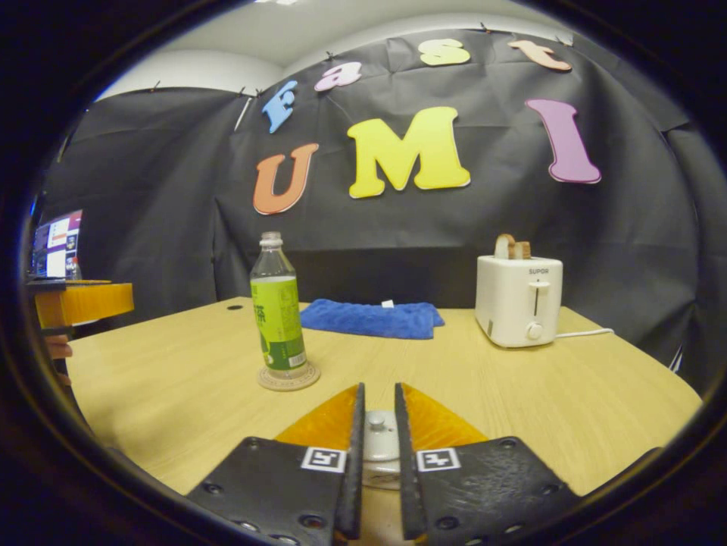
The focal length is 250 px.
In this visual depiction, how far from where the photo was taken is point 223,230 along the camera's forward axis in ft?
3.717

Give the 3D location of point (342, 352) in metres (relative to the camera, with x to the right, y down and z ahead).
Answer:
(-0.035, 0.148, 0.395)

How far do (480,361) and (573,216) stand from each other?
1.693 feet

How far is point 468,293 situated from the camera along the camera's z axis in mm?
647

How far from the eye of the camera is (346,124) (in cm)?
78.7

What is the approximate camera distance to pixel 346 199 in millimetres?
801

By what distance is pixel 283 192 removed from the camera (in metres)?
0.941

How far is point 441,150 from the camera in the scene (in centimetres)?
62.2

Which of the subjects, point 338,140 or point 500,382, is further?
point 338,140

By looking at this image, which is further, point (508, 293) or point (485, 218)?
point (485, 218)

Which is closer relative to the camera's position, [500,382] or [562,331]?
[500,382]

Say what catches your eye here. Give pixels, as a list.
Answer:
- table (578, 394)
- teapot lid knob (375, 419)

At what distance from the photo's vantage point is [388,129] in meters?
0.702

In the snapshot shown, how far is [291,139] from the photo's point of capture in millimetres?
928

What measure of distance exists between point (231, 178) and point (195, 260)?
523 mm

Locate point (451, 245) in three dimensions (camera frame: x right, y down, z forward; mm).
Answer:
(239, -90, 649)

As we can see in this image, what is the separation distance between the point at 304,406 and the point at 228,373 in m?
0.160

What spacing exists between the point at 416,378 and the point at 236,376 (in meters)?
0.255
